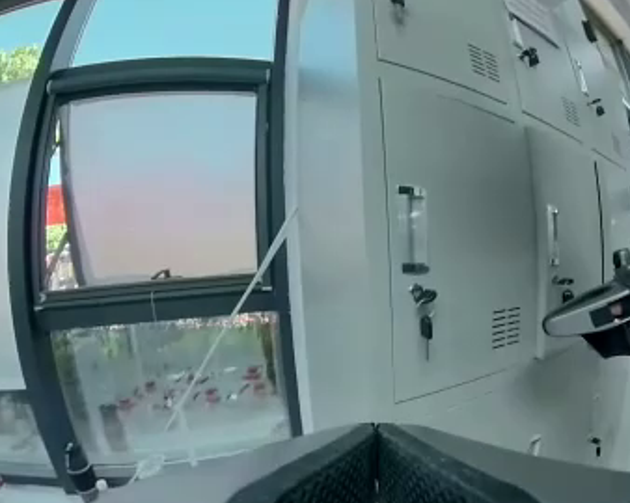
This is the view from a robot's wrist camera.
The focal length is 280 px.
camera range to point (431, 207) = 34.5 cm
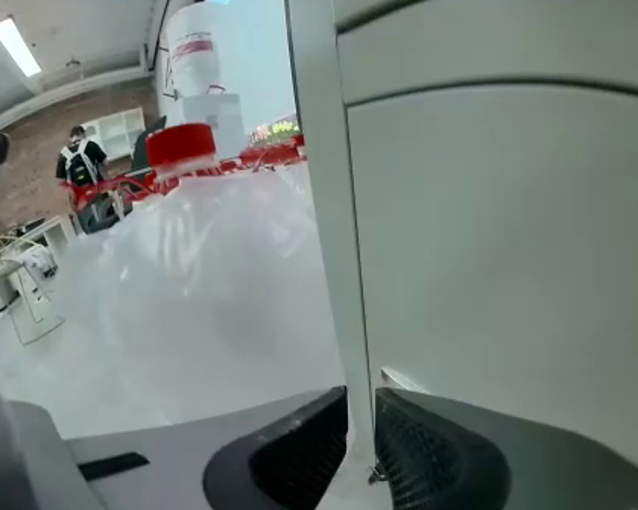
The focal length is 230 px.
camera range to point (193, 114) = 91.4 cm
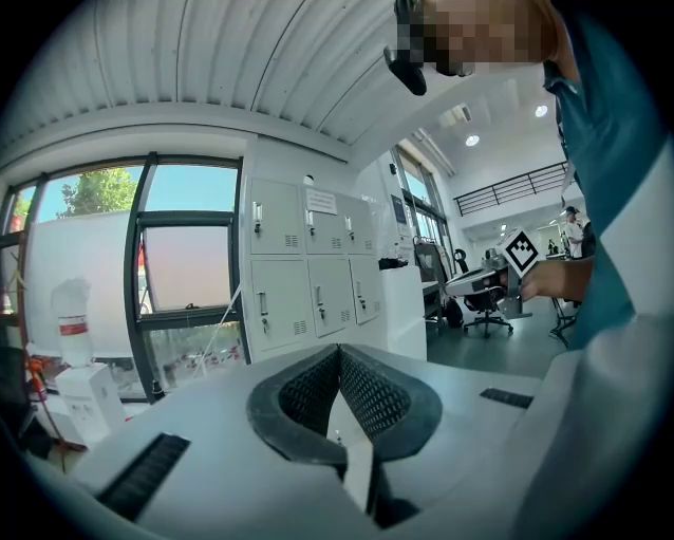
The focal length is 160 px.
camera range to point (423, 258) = 253.3 cm
